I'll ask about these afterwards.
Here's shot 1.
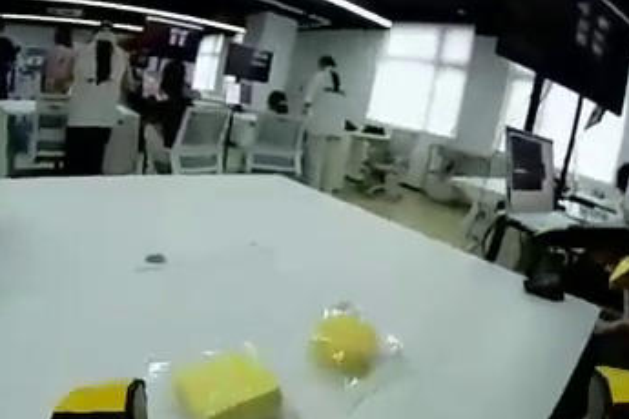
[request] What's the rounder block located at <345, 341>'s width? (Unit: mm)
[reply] Approx. 78 mm
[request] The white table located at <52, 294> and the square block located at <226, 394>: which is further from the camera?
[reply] The white table
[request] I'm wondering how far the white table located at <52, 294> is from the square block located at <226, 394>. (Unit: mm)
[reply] Approx. 330 mm
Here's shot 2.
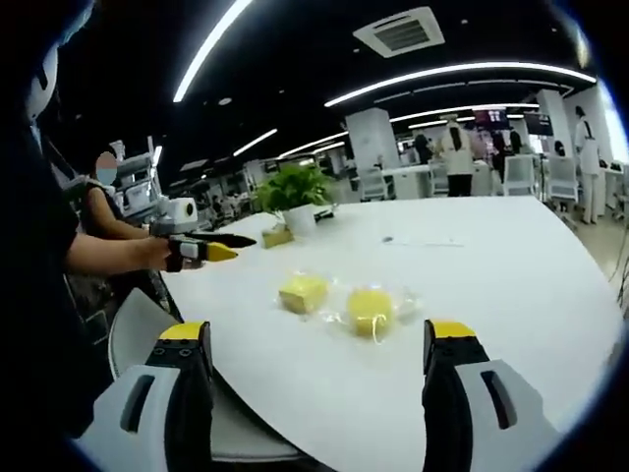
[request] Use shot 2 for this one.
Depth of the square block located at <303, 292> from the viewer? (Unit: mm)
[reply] Approx. 404 mm
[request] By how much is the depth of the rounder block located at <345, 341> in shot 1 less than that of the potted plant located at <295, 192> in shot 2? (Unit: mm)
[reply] 422 mm
